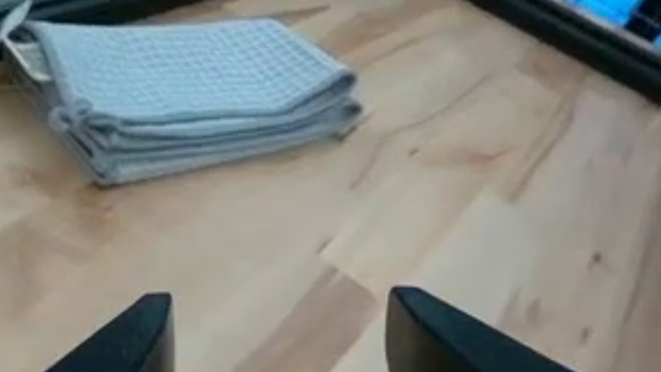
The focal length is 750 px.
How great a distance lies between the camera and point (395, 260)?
369 millimetres

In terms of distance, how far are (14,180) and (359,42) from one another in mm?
322

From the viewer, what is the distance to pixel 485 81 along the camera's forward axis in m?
0.602

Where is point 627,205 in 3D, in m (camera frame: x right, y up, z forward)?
(0.190, -0.013, 0.521)

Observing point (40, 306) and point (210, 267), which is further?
point (210, 267)

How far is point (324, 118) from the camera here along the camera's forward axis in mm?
416

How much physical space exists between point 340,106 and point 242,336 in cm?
17.5

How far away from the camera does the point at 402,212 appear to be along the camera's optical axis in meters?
0.406

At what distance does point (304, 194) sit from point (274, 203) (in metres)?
0.021

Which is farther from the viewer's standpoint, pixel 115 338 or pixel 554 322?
pixel 554 322

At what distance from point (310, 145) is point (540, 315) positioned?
146mm

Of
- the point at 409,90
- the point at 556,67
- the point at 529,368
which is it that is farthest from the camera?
the point at 556,67

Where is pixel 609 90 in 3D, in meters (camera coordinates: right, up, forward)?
(0.237, 0.083, 0.693)

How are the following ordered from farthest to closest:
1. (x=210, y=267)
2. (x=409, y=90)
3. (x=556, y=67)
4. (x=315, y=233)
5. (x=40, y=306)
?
(x=556, y=67) > (x=409, y=90) > (x=315, y=233) > (x=210, y=267) > (x=40, y=306)

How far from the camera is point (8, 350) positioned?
0.236 metres

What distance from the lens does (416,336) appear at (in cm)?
9.6

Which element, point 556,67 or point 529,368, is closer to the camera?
point 529,368

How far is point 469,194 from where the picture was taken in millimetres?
449

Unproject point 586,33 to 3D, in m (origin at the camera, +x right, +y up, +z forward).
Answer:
(0.241, 0.147, 0.764)

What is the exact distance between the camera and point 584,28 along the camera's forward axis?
0.773 meters

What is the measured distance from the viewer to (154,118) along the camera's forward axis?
0.340 m

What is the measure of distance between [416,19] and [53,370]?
610mm

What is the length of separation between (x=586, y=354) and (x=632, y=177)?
22.8 cm
